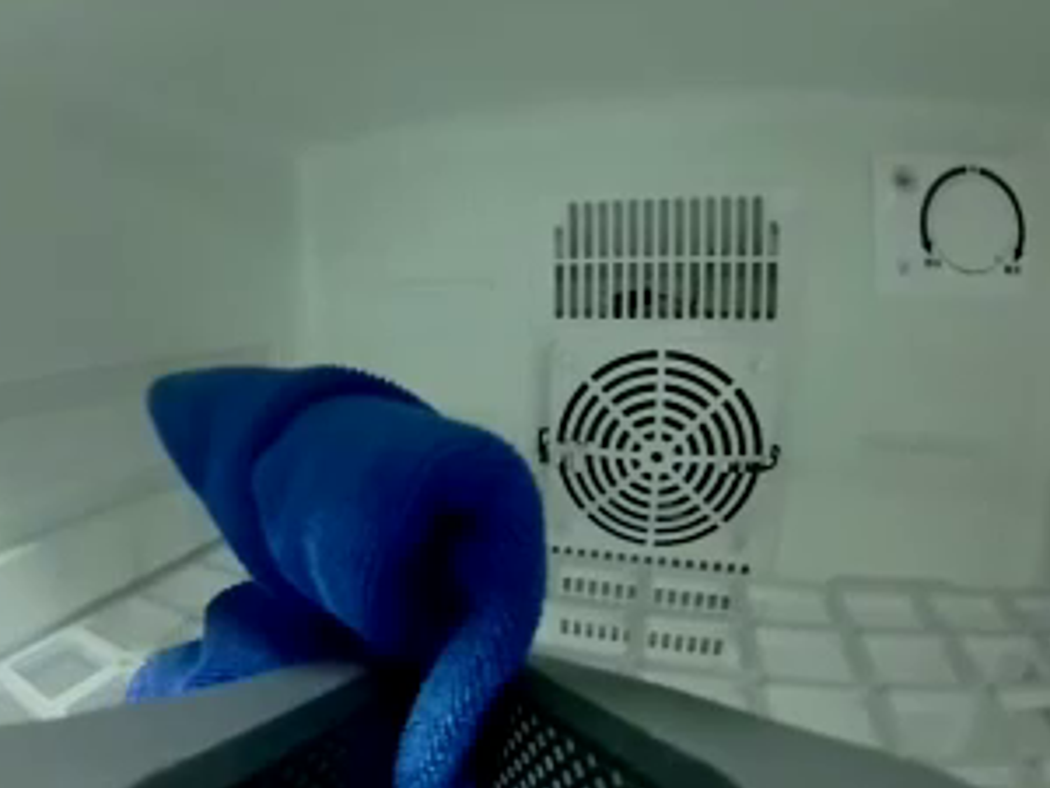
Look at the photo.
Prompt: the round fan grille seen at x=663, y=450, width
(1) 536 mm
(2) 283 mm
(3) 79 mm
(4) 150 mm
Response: 3

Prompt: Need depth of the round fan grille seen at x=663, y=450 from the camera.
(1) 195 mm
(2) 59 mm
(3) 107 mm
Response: 1

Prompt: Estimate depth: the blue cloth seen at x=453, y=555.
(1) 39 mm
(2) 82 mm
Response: 2

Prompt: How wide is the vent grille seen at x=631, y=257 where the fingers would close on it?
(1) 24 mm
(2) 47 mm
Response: 2

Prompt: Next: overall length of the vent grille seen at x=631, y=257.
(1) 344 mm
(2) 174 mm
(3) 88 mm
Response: 3

